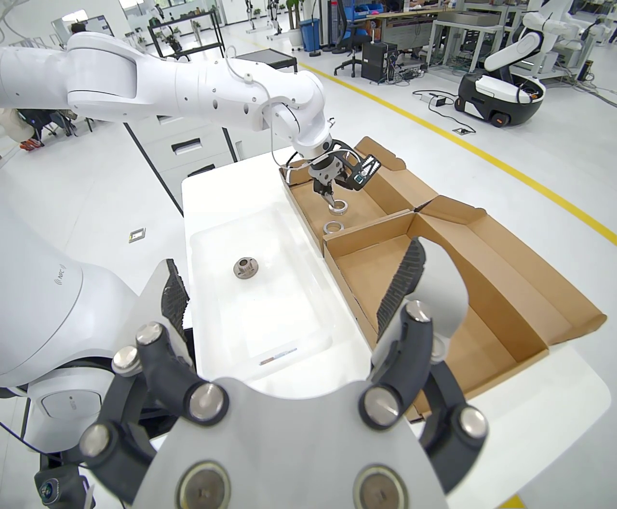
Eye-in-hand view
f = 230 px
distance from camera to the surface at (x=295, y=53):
181.4 in
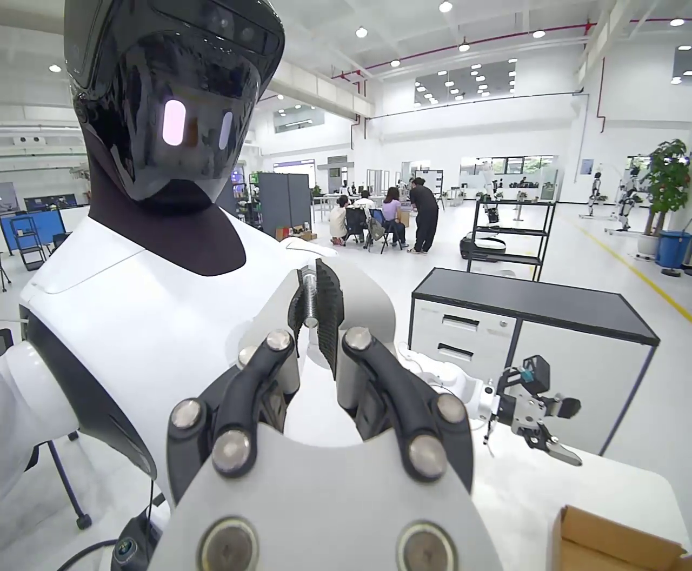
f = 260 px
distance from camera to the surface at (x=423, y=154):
265.2 in
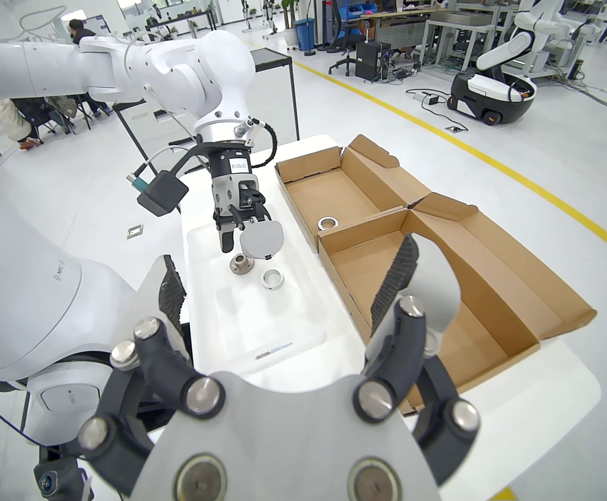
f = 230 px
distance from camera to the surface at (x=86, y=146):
119.4 in
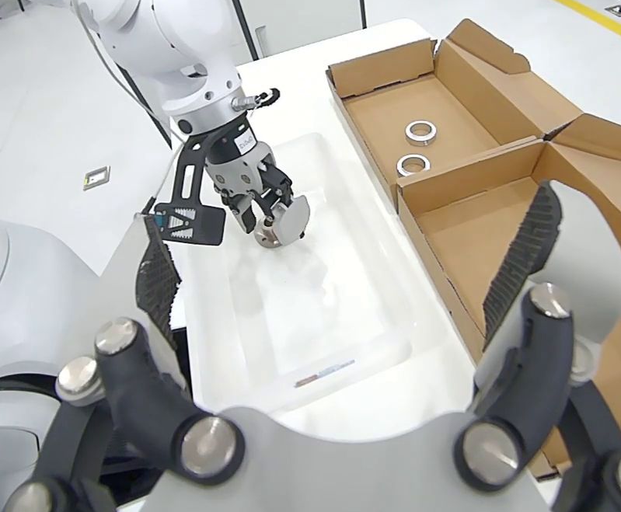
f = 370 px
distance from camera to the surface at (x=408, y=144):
22.7 in
